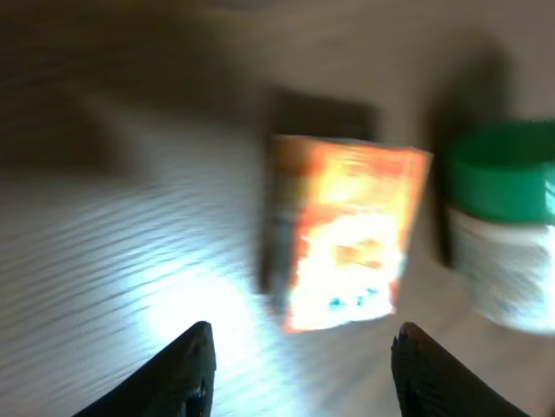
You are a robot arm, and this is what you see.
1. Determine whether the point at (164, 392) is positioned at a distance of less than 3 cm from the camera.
no
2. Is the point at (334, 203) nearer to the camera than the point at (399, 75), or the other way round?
the point at (334, 203)
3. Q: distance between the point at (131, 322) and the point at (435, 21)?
18.0 cm
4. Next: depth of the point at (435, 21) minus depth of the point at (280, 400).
-2.7 cm
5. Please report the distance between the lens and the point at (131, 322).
14.7 cm
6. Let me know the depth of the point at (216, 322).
16.2 cm
